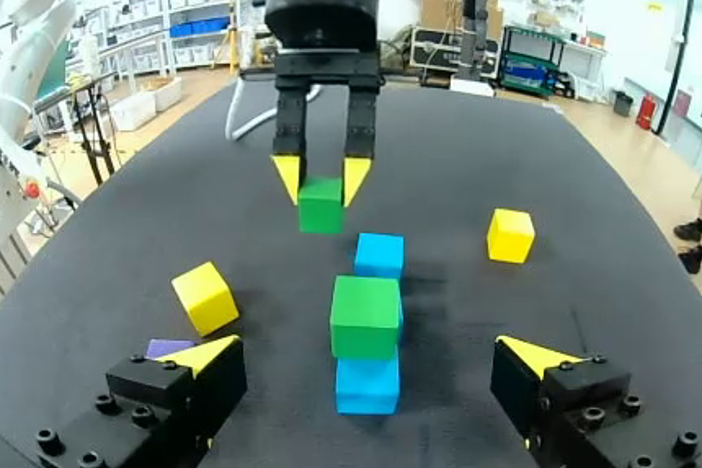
Operator: Which of the two, the blue cube at pixel <379, 253> or the yellow cube at pixel <201, 289>, is further from the camera?
Robot: Looking at the blue cube at pixel <379, 253> and the yellow cube at pixel <201, 289>, the one further back is the blue cube.
Operator: How much is the width of the green cube at pixel <364, 305>? Round it.
Robot: Side to side, the width of the green cube at pixel <364, 305> is about 3 centimeters.
